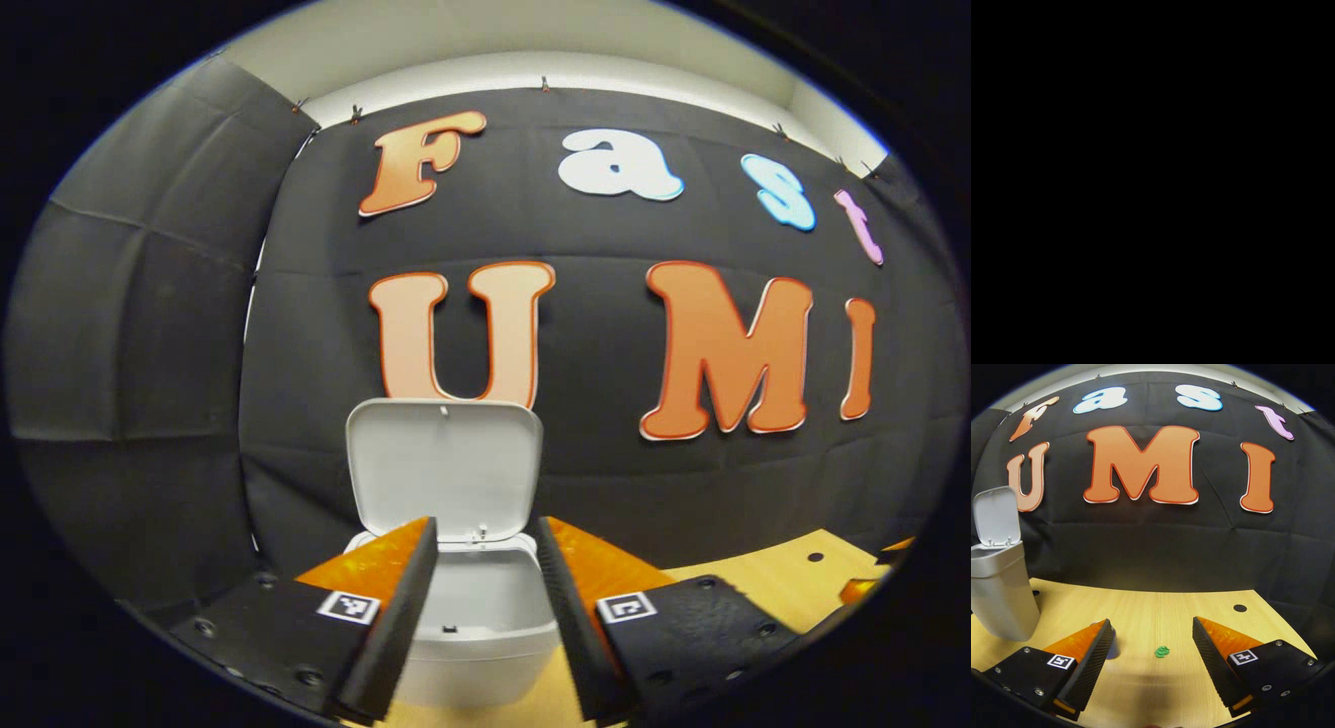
The image puts the small green crumpled paper located at (1163, 651) at a depth of 33.3 cm.
Of the two, the spot at (1234, 619) and the spot at (1060, 632), the one nearest the camera is the spot at (1060, 632).
Seen from the camera, the spot at (1095, 591) lies at a depth of 63.8 cm.
